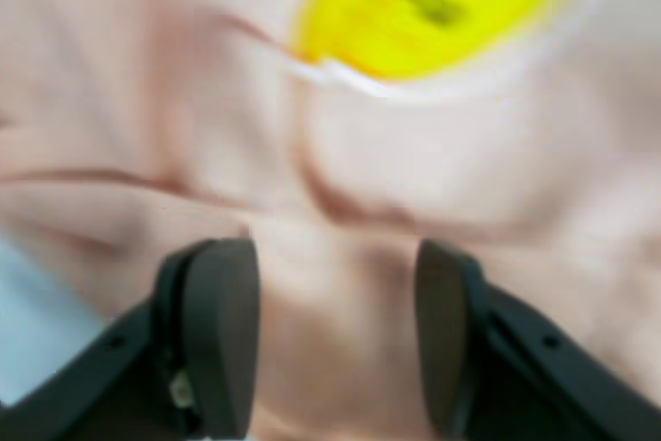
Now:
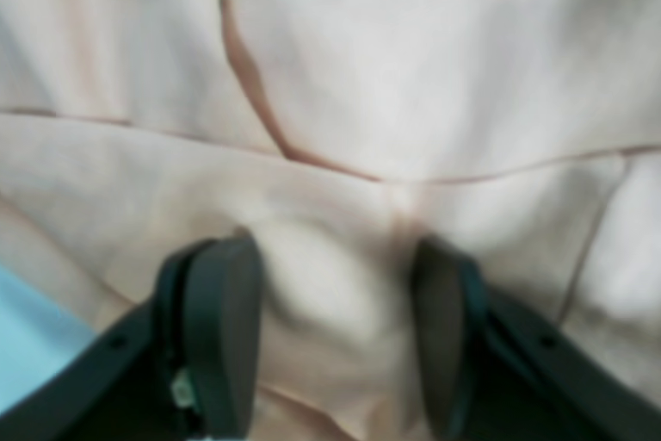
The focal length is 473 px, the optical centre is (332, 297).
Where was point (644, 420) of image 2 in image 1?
on the gripper
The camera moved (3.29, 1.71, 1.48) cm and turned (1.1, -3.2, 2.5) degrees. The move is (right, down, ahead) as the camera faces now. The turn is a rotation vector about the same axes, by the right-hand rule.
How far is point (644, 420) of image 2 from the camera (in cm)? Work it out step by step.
In image 1: it moves with the camera, so can't triangulate
Depth by eye ≈ 6.2 cm
